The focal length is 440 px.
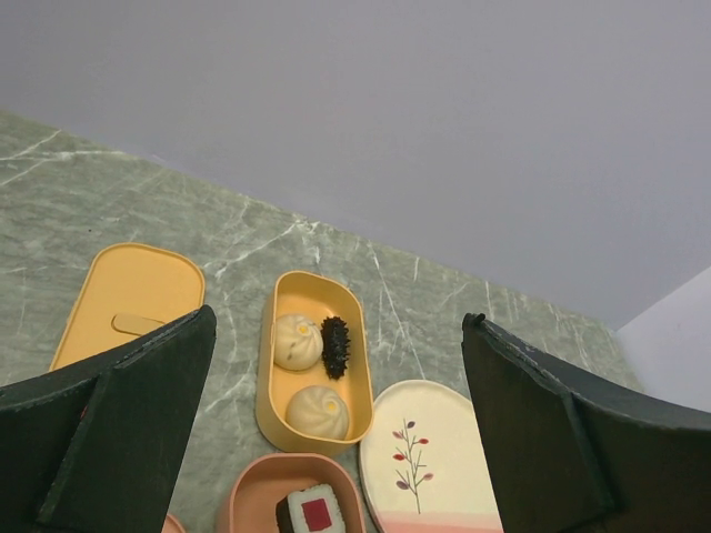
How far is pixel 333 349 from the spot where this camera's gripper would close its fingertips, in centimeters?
31.3

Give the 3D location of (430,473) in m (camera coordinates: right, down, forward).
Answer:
(0.076, 0.202, 0.428)

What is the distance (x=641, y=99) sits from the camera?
1.831 feet

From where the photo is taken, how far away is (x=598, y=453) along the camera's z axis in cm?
6.6

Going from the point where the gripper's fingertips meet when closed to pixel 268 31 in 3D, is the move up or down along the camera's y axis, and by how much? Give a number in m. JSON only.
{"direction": "up", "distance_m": 0.271}

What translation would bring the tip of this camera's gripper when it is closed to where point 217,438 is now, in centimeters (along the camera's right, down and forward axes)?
(-10.7, 12.2, 20.8)

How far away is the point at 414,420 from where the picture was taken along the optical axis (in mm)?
465

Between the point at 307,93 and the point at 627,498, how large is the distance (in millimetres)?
519

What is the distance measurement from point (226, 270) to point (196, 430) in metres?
0.186

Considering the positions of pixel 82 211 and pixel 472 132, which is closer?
pixel 82 211

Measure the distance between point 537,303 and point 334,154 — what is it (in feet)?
1.592

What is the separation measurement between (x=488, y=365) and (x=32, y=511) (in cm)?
10.3

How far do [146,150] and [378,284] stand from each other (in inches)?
13.55

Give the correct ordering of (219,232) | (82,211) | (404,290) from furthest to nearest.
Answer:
(404,290), (219,232), (82,211)

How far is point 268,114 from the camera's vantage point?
0.524 m

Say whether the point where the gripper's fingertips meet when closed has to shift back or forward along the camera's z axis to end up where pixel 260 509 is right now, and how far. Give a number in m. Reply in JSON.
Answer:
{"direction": "forward", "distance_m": 0.181}

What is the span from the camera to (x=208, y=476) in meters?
0.334

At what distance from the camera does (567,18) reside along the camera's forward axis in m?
0.479

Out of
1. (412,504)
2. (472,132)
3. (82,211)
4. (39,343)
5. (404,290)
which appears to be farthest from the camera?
(404,290)

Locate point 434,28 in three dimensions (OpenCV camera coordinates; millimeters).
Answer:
(89, -265, 475)

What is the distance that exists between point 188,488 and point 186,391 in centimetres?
24.6

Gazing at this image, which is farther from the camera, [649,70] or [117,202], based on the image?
[649,70]

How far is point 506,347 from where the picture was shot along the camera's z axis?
10.9 centimetres

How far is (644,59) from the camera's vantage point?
522 millimetres

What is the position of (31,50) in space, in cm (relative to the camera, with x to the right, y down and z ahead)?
(-33.6, -22.9, 45.0)

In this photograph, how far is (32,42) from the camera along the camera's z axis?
1.459ft

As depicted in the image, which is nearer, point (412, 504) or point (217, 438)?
point (217, 438)
